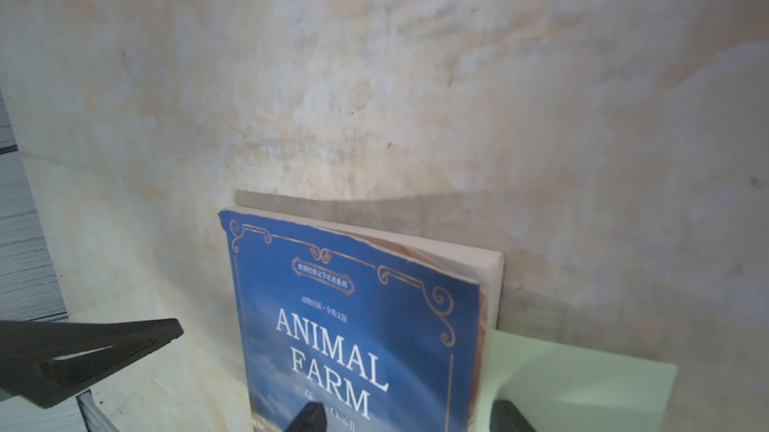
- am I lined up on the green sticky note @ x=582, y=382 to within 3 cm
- no
